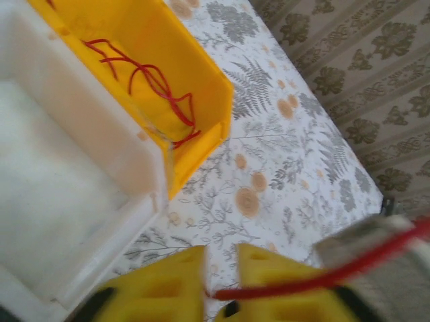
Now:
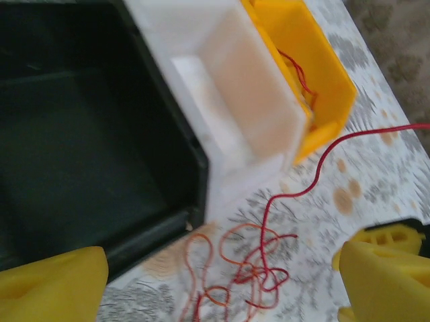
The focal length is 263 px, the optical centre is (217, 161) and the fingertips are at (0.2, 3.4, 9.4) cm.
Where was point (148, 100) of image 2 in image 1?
out of view
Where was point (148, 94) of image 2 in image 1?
out of view
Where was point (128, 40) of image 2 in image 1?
out of view
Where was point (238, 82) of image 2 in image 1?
[72, 111]
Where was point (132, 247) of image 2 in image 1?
out of view
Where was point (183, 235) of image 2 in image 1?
out of view
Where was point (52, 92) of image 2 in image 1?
out of view
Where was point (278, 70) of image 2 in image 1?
[110, 96]
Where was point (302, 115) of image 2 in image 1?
[155, 149]
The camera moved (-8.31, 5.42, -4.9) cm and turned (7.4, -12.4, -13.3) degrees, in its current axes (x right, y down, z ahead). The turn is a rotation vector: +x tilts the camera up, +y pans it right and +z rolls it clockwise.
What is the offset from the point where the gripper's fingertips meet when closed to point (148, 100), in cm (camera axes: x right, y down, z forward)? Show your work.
Same point in image 1: out of view, so can't triangulate
Estimated depth ≈ 19.1 cm
Right of the camera = (x − centre x) × depth / focal length = (148 − 217) × 19.1 / 263 = -5.0 cm
Down from the camera = (y − centre y) × depth / focal length = (100 − 161) × 19.1 / 263 = -4.4 cm
From the fingertips = (right, down, depth) − fingertips = (-5.0, -4.4, 19.1) − (0.2, 3.4, 9.4) = (-5.2, -7.8, 9.7) cm
Is that point where the fingertips would close? no
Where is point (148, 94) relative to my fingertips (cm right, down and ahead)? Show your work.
Same point in image 1: out of view, so can't triangulate
Estimated depth ≈ 18.8 cm
Right of the camera = (x − centre x) × depth / focal length = (148 − 217) × 18.8 / 263 = -4.9 cm
Down from the camera = (y − centre y) × depth / focal length = (94 − 161) × 18.8 / 263 = -4.8 cm
From the fingertips = (right, down, depth) − fingertips = (-4.9, -4.8, 18.8) − (0.2, 3.4, 9.4) = (-5.1, -8.2, 9.4) cm
Is that point where the fingertips would close? no
